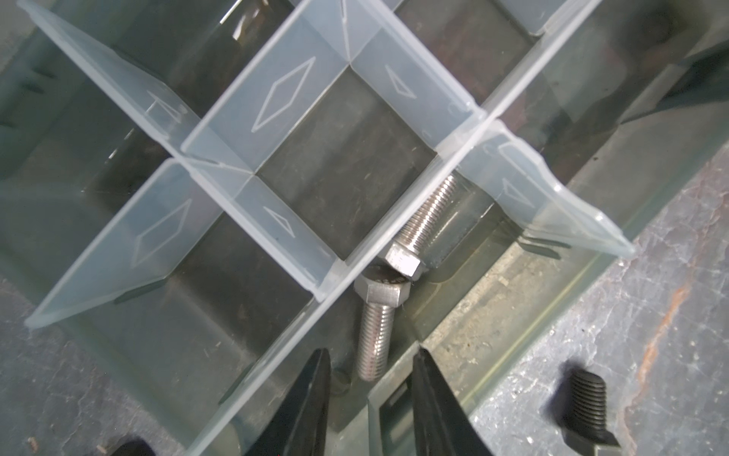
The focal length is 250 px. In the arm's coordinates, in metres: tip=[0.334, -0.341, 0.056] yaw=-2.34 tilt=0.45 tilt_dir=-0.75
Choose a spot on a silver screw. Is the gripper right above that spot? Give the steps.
Silver screw: pixel (376, 331)
Where the gripper would land: (367, 335)
Error right in the picture ~ 0.004 m
Error up in the picture ~ 0.001 m
Picture right, in the arm's axes = (cos(yaw), sin(yaw)) = (cos(-2.34), sin(-2.34)) = (-0.696, -0.718)
Picture up, in the arm's axes = (-sin(yaw), cos(yaw)) = (0.718, -0.696)
Move = error right * picture right + error up * picture up = 0.004 * (-0.696, -0.718) + 0.001 * (0.718, -0.696) = (-0.002, -0.004) m
Target = tip + move = (0.334, -0.341) + (-0.002, -0.004) = (0.332, -0.345) m
Distance to move = sqrt((-0.002)**2 + (-0.004)**2) = 0.004 m
Lined up (within 0.02 m)? 0.004 < 0.02, so yes
